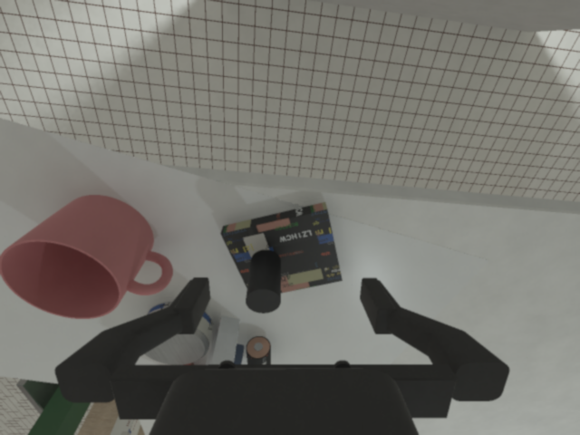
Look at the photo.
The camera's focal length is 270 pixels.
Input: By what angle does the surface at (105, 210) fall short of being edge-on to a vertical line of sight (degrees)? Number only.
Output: 1
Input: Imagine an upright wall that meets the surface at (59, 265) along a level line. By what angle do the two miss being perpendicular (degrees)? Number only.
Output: 89
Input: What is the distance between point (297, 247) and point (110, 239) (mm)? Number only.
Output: 164
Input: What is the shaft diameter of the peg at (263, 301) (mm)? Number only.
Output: 31
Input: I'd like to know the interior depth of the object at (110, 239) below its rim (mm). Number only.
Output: 67
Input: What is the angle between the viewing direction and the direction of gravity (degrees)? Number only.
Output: 32
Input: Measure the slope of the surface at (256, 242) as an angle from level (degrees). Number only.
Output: 0
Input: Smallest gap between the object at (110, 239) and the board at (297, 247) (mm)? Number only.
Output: 56
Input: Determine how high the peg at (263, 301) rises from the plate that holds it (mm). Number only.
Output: 53
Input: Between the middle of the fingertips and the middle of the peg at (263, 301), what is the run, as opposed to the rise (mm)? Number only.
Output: 84
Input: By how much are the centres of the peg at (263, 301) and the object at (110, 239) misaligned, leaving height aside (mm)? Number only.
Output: 160
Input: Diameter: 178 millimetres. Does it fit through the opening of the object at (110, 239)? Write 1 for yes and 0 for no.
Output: 0
